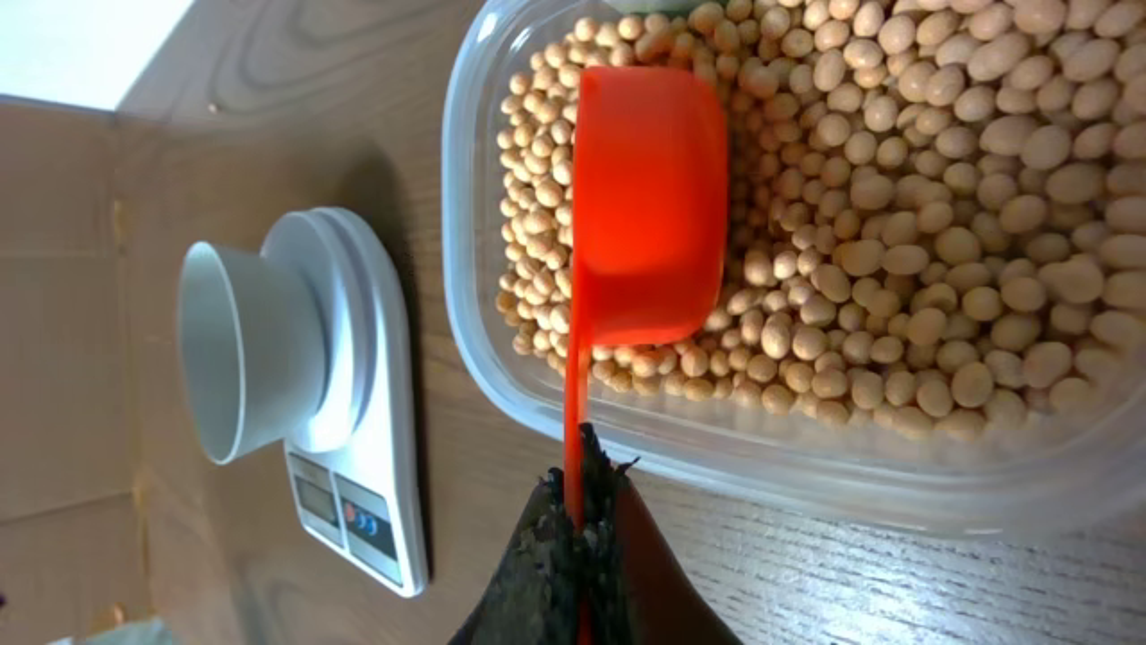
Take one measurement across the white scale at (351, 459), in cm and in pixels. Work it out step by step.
Real span ≈ 21.9 cm
Edge pixels: (325, 209), (368, 574)
Apparent span = √((368 - 325)² + (574 - 209)²) = 368 px
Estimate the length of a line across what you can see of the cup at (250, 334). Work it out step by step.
Real span ≈ 10.0 cm
Edge pixels: (236, 250), (268, 443)
Apparent span = √((268 - 236)² + (443 - 250)²) = 196 px
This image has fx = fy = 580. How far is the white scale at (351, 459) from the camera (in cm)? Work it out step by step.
Distance = focal length · real span / apparent span = 580 · 21.9 / 368 = 34.5 cm
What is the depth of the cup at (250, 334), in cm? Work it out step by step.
Distance = focal length · real span / apparent span = 580 · 10.0 / 196 = 29.6 cm
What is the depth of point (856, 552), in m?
0.166
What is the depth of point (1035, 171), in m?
0.098
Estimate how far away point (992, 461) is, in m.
0.092
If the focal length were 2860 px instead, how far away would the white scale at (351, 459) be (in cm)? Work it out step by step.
Distance = focal length · real span / apparent span = 2860 · 21.9 / 368 = 170.2 cm
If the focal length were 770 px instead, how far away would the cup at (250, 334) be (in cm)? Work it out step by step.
Distance = focal length · real span / apparent span = 770 · 10.0 / 196 = 39.3 cm
